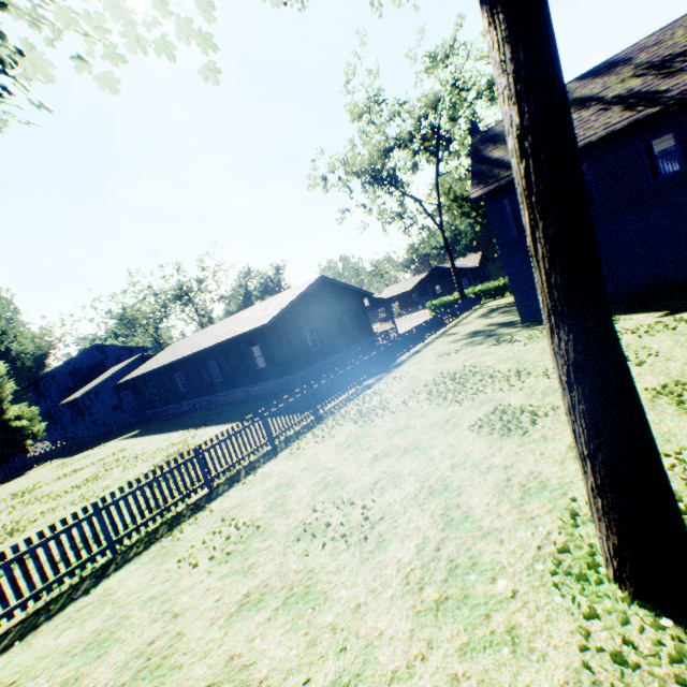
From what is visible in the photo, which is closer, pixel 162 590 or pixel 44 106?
pixel 162 590

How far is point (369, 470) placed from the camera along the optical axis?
751cm

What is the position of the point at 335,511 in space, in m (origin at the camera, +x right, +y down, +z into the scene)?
(-0.15, 3.11, 6.36)

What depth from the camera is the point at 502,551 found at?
13.8ft

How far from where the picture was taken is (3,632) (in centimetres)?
614

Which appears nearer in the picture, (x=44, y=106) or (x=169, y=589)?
(x=169, y=589)

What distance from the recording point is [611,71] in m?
16.6

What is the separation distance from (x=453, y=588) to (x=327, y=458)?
5316mm

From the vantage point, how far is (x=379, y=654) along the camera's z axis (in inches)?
137

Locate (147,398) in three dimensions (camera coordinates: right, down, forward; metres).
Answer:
(-18.36, 5.18, 32.19)

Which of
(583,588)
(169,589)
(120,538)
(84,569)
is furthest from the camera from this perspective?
(120,538)

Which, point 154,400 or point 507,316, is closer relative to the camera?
point 507,316

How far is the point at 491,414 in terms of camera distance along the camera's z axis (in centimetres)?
822

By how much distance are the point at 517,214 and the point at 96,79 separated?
17082 millimetres

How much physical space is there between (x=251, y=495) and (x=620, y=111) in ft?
66.8

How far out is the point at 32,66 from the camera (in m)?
6.46

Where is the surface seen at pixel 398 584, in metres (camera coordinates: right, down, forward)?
(0.68, 2.98, 4.24)

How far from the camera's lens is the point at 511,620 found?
11.0 ft

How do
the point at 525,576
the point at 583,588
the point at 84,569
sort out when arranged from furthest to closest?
the point at 84,569
the point at 525,576
the point at 583,588

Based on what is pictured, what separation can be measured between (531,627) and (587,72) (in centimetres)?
2478

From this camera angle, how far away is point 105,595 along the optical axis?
6215mm

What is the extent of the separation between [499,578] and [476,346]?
1372 centimetres

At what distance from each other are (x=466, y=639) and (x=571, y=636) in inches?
36.2
